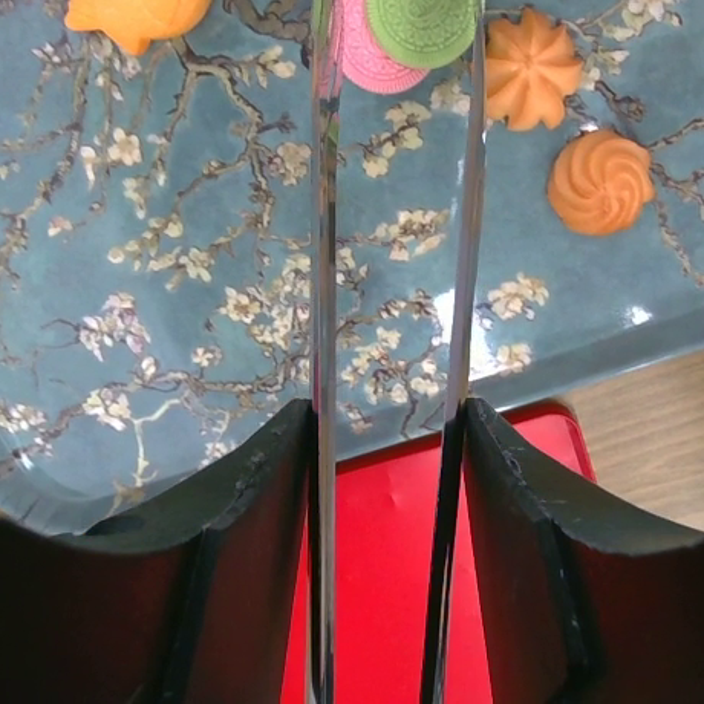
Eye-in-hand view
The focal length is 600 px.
1. Which half of a mirrored copy of this photo contains the part of the blue flowered tray @ (104, 205), left or right?
Right.
2. Would shoving the blue flowered tray @ (104, 205) leftward bring it closer to the middle of the picture?
No.
3. Looking through the wrist camera, on which side of the gripper would you not find the orange swirl @ (600, 187): right or left?
Left.
4. Scanning upward from the bottom edge of the image, which of the orange cookie @ (533, 65) or the orange swirl @ (600, 187) do you hit last?
The orange cookie.
5. Swinging the camera right or left: which one points it more away from the orange swirl @ (600, 187)?
Left.
